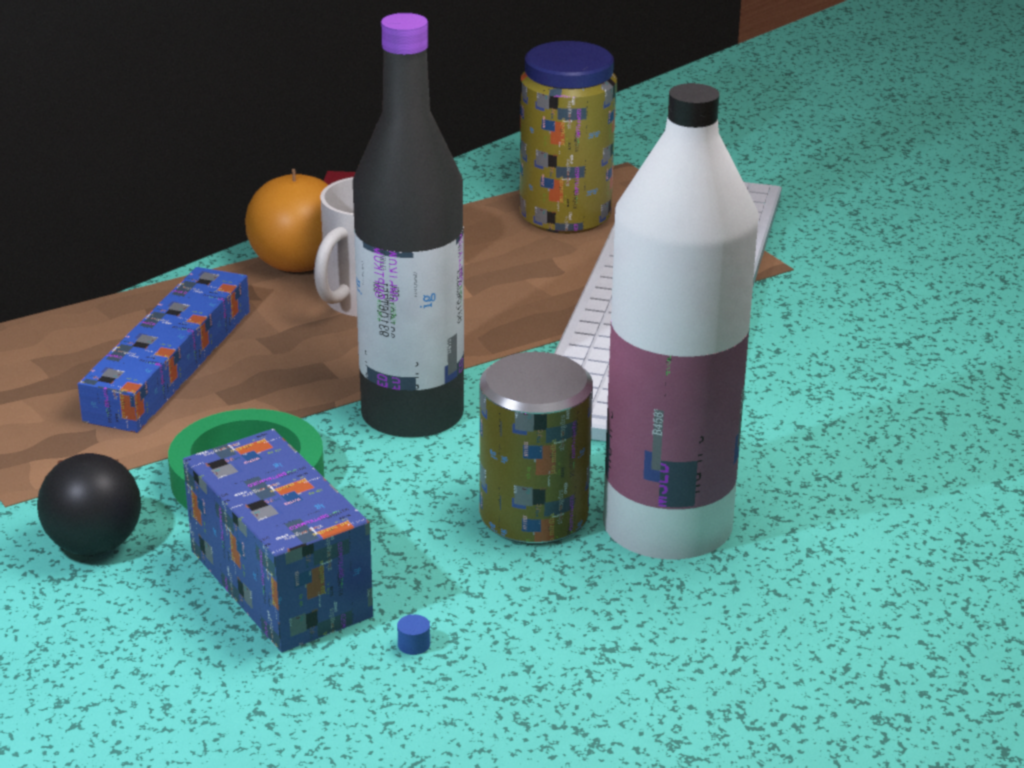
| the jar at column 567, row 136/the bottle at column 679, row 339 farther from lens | The jar |
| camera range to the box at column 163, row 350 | 1.4 meters |
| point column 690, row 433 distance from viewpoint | 1.2 meters |
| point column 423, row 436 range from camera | 1.4 meters |
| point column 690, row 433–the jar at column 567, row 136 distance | 0.5 meters |
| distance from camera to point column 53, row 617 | 1.2 meters |
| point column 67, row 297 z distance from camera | 2.0 meters |
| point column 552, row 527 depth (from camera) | 1.3 meters |
